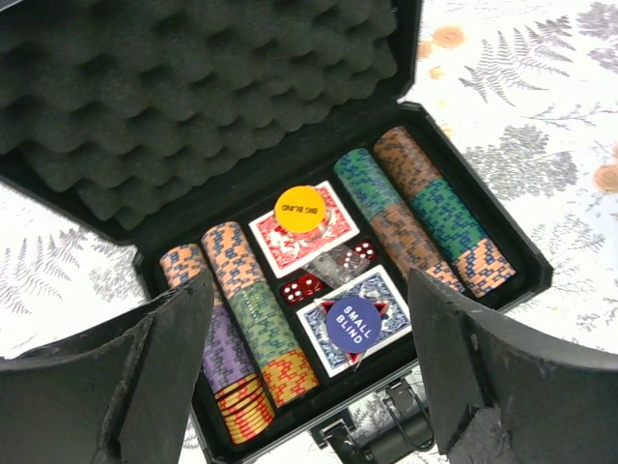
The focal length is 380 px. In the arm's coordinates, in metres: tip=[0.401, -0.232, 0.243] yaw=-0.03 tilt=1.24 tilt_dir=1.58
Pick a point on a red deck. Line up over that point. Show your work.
Red deck: at (319, 237)
Spot straight below the gripper: (339, 335)
Offset right in the picture ≈ -0.018 m
Offset up in the picture ≈ 0.094 m
Picture right, in the arm's axes = (cos(yaw), sin(yaw)) = (cos(-0.03), sin(-0.03)) = (1.000, -0.030)
Picture up, in the arm's axes = (-sin(yaw), cos(yaw)) = (0.030, 1.000)
Move = offset right × picture right + offset up × picture up = -0.018 × (1.000, -0.030) + 0.094 × (0.030, 1.000) = (-0.015, 0.095) m
New position = tip + move = (0.401, -0.232) + (-0.015, 0.095) = (0.386, -0.137) m
Length of the move = √((-0.015)² + 0.095²) = 0.096 m
Lined up to begin with (within 0.02 m)? 0.096 ≥ 0.02, so no
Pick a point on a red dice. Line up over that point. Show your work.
Red dice: at (302, 286)
Spot straight below the gripper: (339, 335)
Offset right in the picture ≈ -0.034 m
Offset up in the picture ≈ 0.047 m
Picture right, in the arm's axes = (cos(yaw), sin(yaw)) = (cos(-0.03), sin(-0.03)) = (1.000, -0.030)
Picture up, in the arm's axes = (-sin(yaw), cos(yaw)) = (0.030, 1.000)
Move = offset right × picture right + offset up × picture up = -0.034 × (1.000, -0.030) + 0.047 × (0.030, 1.000) = (-0.033, 0.048) m
New position = tip + move = (0.401, -0.232) + (-0.033, 0.048) = (0.368, -0.184) m
Length of the move = √((-0.033)² + 0.048²) = 0.058 m
Lined up to begin with (within 0.02 m)? 0.058 ≥ 0.02, so no
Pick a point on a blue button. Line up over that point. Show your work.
Blue button: at (350, 325)
Spot straight below the gripper: (339, 335)
Offset right in the picture ≈ 0.009 m
Offset up in the picture ≈ 0.008 m
Picture right, in the arm's axes = (cos(yaw), sin(yaw)) = (cos(-0.03), sin(-0.03)) = (1.000, -0.030)
Picture up, in the arm's axes = (-sin(yaw), cos(yaw)) = (0.030, 1.000)
Move = offset right × picture right + offset up × picture up = 0.009 × (1.000, -0.030) + 0.008 × (0.030, 1.000) = (0.009, 0.008) m
New position = tip + move = (0.401, -0.232) + (0.009, 0.008) = (0.410, -0.224) m
Length of the move = √(0.009² + 0.008²) = 0.012 m
Lined up to begin with (within 0.02 m)? 0.012 < 0.02, so yes
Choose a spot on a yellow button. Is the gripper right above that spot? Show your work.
Yellow button: at (298, 206)
Spot straight below the gripper: (339, 335)
Offset right in the picture ≈ -0.036 m
Offset up in the picture ≈ 0.121 m
Picture right, in the arm's axes = (cos(yaw), sin(yaw)) = (cos(-0.03), sin(-0.03)) = (1.000, -0.030)
Picture up, in the arm's axes = (-sin(yaw), cos(yaw)) = (0.030, 1.000)
Move = offset right × picture right + offset up × picture up = -0.036 × (1.000, -0.030) + 0.121 × (0.030, 1.000) = (-0.032, 0.122) m
New position = tip + move = (0.401, -0.232) + (-0.032, 0.122) = (0.369, -0.110) m
Length of the move = √((-0.032)² + 0.122²) = 0.126 m
Lined up (within 0.02 m)? 0.126 ≥ 0.02, so no
